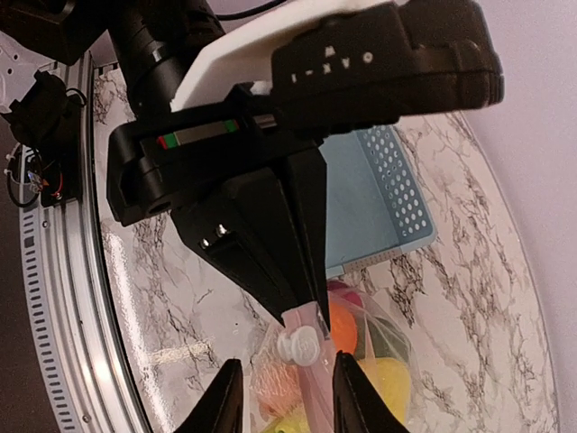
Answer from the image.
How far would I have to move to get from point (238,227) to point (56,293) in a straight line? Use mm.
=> 381
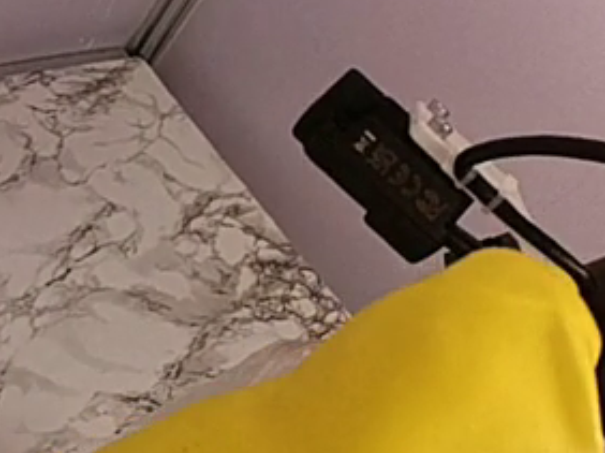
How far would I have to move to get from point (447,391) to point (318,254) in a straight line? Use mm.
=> 741
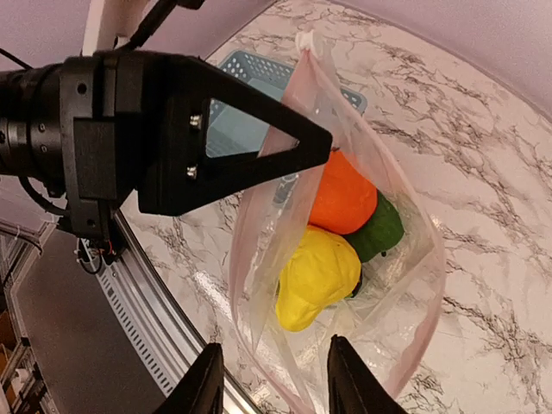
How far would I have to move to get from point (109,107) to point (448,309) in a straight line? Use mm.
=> 441
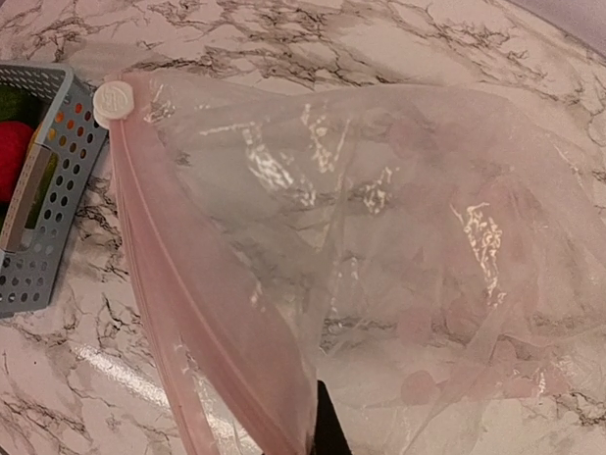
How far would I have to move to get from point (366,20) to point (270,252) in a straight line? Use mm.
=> 237
